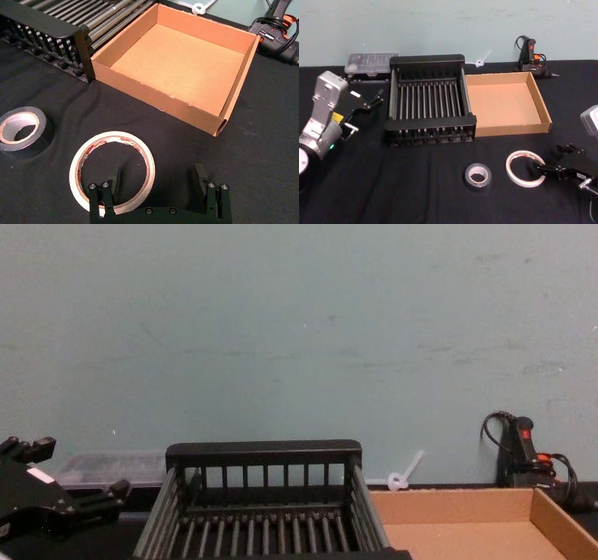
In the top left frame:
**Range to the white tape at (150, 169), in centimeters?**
Approximately 20.5 cm.

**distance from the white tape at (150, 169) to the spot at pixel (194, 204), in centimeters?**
Approximately 5.8 cm.

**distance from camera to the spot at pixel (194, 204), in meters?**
Approximately 0.191 m.

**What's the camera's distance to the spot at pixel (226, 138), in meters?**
Approximately 0.236 m.

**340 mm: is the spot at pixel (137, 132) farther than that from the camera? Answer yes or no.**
No.

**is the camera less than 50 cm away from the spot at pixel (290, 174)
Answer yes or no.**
Yes.

